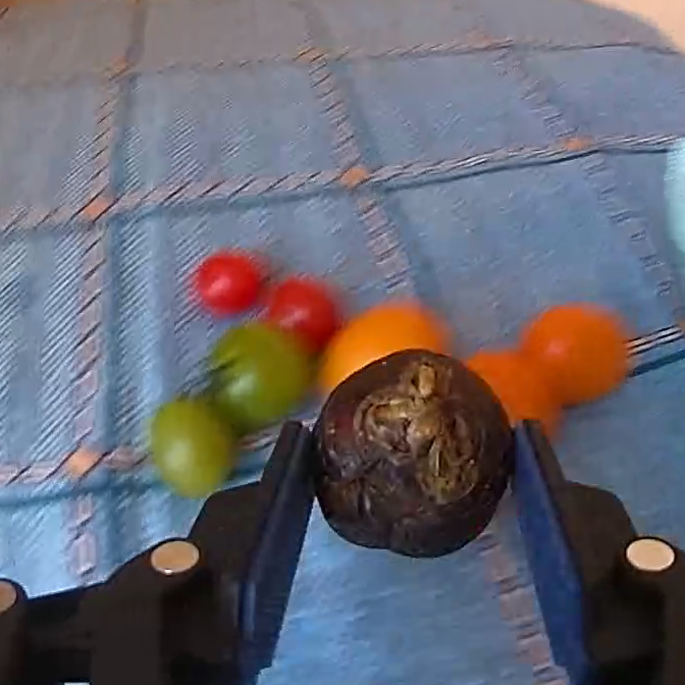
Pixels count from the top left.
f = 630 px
(1) Which is nearer to the camera, would you say: the dark wrinkled fruit at [410, 433] or the orange fruit at [574, 341]?
Solution: the dark wrinkled fruit
(2) Judging by the image, how wide do you think the dark wrinkled fruit at [410, 433] is (centimetres)? A rough figure will do.
Solution: 4 centimeters
(3) The orange fruit at [574, 341] is how far from the dark wrinkled fruit at [410, 433] (centimetres)? A rough figure will do.
Solution: 13 centimeters
